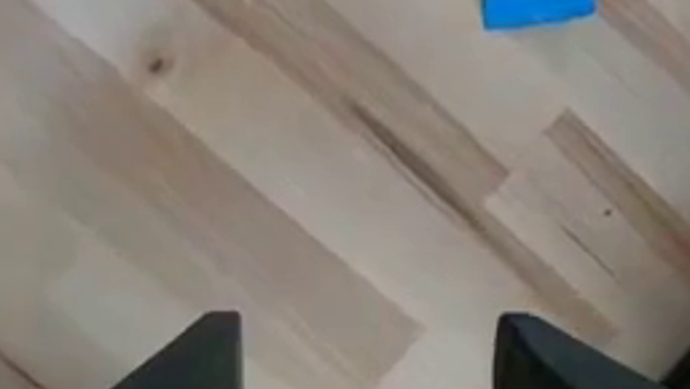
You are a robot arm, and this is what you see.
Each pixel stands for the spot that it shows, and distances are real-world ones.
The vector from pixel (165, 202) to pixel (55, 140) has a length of 38 mm.
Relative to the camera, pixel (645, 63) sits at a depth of 298 mm.
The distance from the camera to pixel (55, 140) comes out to 266 mm.
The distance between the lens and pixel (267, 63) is 274 mm.
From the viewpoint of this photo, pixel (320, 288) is 289 mm away.
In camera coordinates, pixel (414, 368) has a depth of 300 mm.
